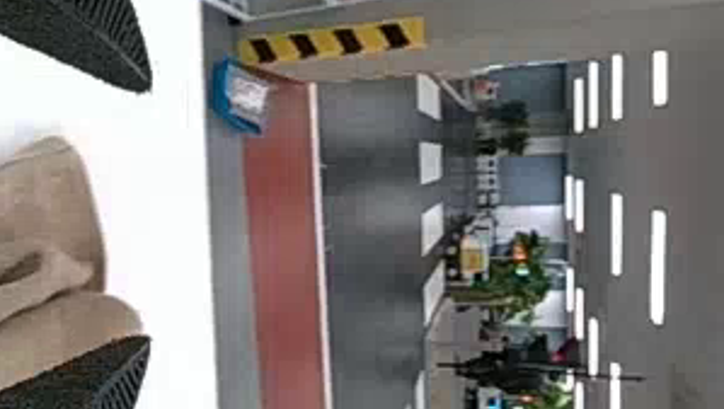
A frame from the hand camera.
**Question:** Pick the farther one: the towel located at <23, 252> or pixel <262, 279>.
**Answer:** Pixel <262, 279>.

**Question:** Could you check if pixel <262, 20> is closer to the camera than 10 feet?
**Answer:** Yes.

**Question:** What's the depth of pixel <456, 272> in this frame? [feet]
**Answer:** 29.3 feet.

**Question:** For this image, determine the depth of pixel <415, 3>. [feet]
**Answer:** 6.6 feet.

